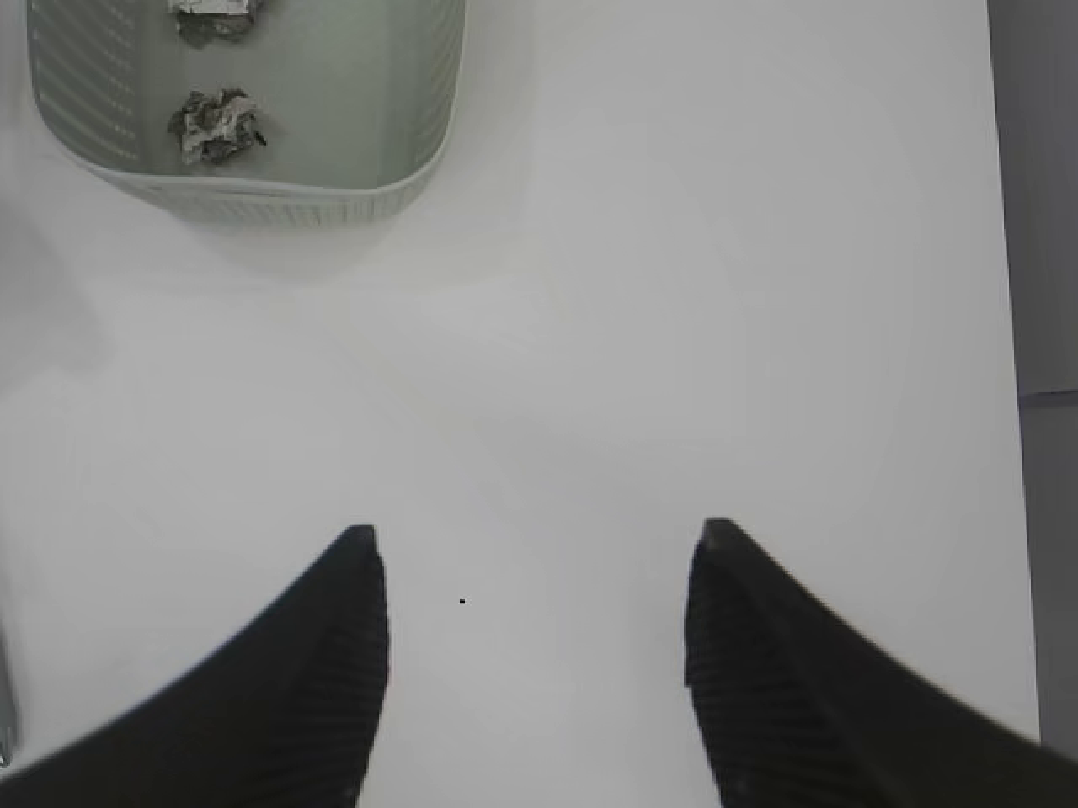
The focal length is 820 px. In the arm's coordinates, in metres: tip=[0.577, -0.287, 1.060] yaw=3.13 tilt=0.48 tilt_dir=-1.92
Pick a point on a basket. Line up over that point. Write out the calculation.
Basket: at (349, 79)
Where the gripper would land: (427, 438)
Offset right in the picture ≈ -0.036 m
Offset up in the picture ≈ 0.173 m
Picture right, in the arm's axes = (cos(yaw), sin(yaw)) = (cos(3.13), sin(3.13)) = (-1.000, 0.012)
Picture up, in the arm's axes = (-sin(yaw), cos(yaw)) = (-0.012, -1.000)
Move = offset right * picture right + offset up * picture up = -0.036 * (-1.000, 0.012) + 0.173 * (-0.012, -1.000) = (0.034, -0.173) m
New position = tip + move = (0.577, -0.287) + (0.034, -0.173) = (0.611, -0.460) m
Length of the move = sqrt(0.034^2 + (-0.173)^2) = 0.176 m
Lined up before the move (within 0.02 m)? 0.176 >= 0.02, so no
